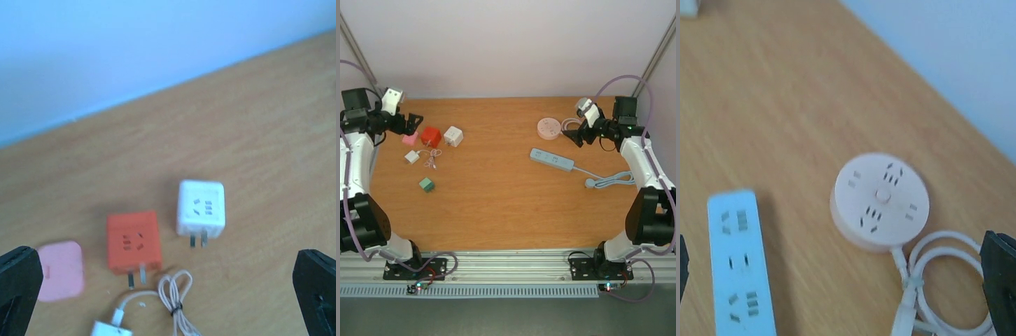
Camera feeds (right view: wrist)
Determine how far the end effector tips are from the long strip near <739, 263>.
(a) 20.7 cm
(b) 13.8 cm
a
